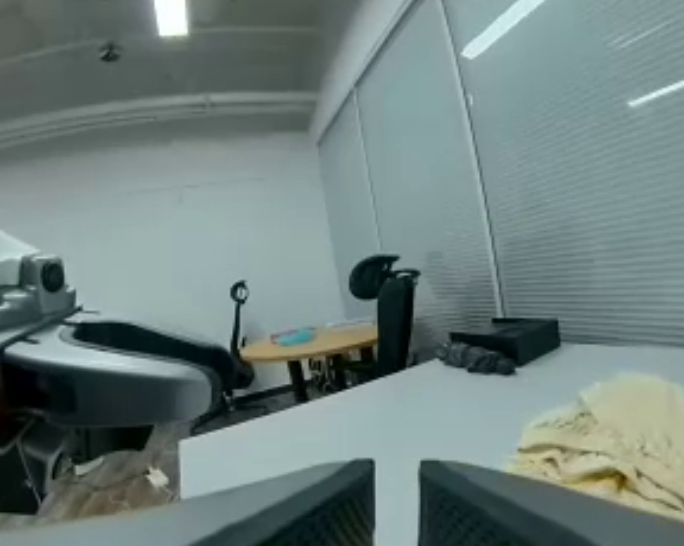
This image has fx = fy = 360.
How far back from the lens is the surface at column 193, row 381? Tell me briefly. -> About 15.7 cm.
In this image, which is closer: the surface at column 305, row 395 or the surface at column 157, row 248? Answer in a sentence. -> I'd say the surface at column 305, row 395.
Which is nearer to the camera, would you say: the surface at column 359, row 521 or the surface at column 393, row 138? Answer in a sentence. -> It looks like the surface at column 359, row 521 is nearer.
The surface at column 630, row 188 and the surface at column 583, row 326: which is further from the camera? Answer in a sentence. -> I think the surface at column 583, row 326.
